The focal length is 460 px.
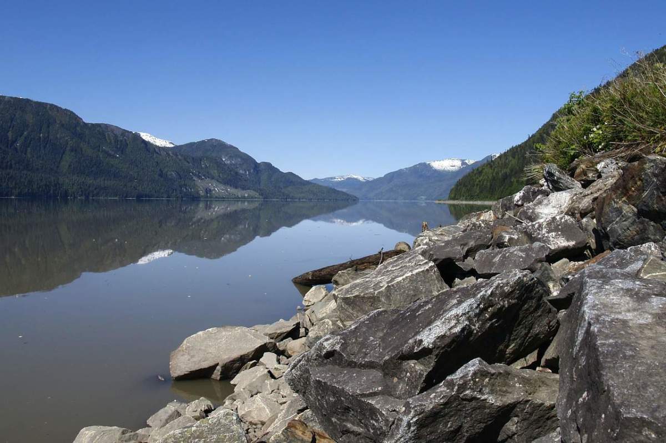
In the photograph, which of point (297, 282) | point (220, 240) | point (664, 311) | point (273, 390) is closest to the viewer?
point (664, 311)

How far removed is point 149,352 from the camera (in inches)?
520

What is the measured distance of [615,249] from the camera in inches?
355

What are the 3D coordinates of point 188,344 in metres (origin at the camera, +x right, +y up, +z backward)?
(-3.84, -3.27, -12.10)

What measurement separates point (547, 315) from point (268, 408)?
5.08 meters

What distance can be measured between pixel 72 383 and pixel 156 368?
1937 mm

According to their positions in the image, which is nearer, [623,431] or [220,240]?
[623,431]

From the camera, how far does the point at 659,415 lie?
3.32 m

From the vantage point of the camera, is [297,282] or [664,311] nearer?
[664,311]

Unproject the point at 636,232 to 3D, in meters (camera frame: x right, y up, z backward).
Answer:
(5.79, -0.21, -8.68)

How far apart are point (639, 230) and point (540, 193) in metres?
8.25

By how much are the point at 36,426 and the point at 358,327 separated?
7.03m

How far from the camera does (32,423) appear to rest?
9234mm

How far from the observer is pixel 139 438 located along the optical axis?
8.35 meters

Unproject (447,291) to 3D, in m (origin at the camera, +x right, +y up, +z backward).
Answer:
(1.76, -1.09, -7.03)

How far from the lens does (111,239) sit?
4234cm

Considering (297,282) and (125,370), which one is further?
(297,282)

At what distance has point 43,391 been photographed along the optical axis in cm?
1062

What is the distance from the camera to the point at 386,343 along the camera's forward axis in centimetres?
661

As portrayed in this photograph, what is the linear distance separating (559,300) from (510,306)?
0.87 m

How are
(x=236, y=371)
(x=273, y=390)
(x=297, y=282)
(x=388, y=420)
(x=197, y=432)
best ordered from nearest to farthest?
(x=388, y=420) < (x=197, y=432) < (x=273, y=390) < (x=236, y=371) < (x=297, y=282)

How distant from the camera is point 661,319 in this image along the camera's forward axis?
4344mm

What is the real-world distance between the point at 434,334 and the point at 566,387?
62.9 inches
